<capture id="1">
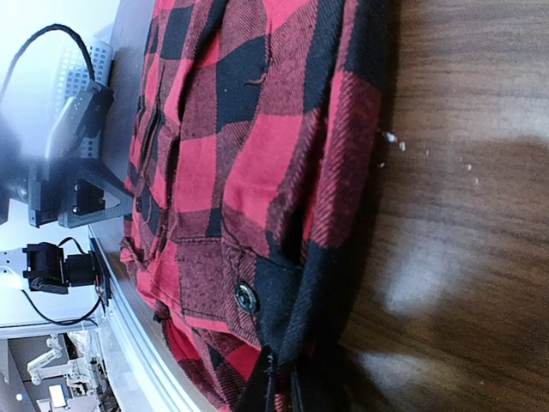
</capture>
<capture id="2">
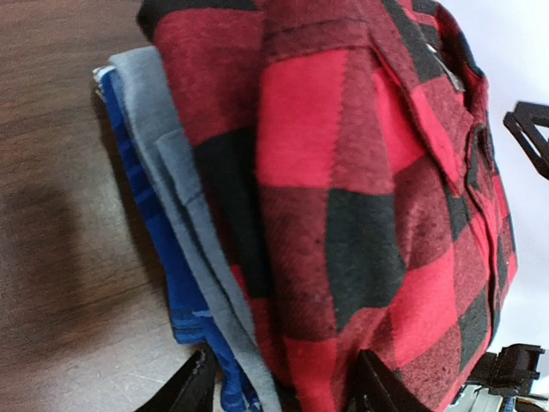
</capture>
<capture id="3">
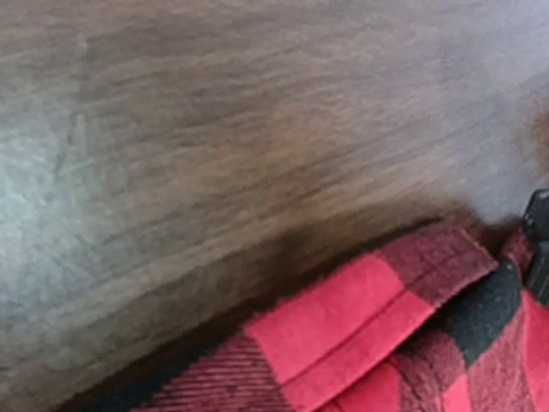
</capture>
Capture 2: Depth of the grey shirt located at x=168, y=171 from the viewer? Approximately 0.09 m.
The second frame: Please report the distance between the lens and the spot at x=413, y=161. Approximately 0.09 m.
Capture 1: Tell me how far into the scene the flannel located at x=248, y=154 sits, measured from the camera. Approximately 0.10 m.
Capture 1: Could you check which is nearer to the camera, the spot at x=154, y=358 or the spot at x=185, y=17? The spot at x=185, y=17.
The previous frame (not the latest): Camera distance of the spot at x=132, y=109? Approximately 0.08 m.
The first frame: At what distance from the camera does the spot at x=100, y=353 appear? Approximately 0.76 m.
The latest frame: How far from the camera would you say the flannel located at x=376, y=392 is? Approximately 0.10 m.
